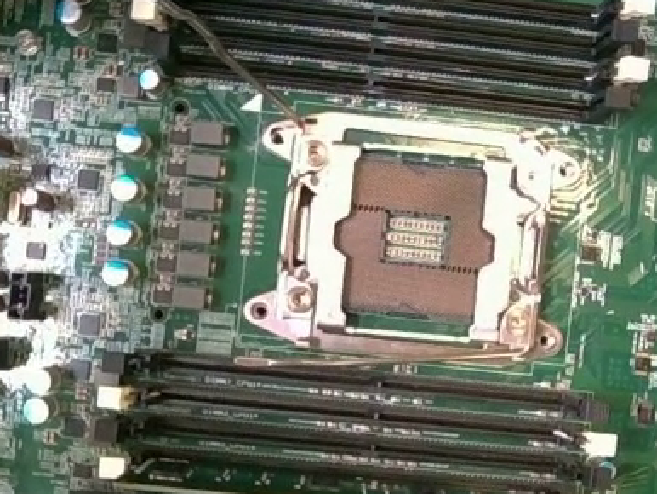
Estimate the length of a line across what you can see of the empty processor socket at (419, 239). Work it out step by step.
Real span: about 8.2 cm
Edges: (284, 225), (541, 253)
Span in the image = sqrt((541 - 284)^2 + (253 - 225)^2) = 259 px
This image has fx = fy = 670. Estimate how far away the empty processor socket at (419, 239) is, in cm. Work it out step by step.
Distance = focal length * real span / span in the image = 670 * 8.2 / 259 = 21.2 cm
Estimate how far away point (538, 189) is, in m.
0.214
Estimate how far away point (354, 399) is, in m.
0.217
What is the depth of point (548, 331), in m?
0.219
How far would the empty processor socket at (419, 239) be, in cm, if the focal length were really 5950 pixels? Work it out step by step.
Distance = focal length * real span / span in the image = 5950 * 8.2 / 259 = 188.4 cm
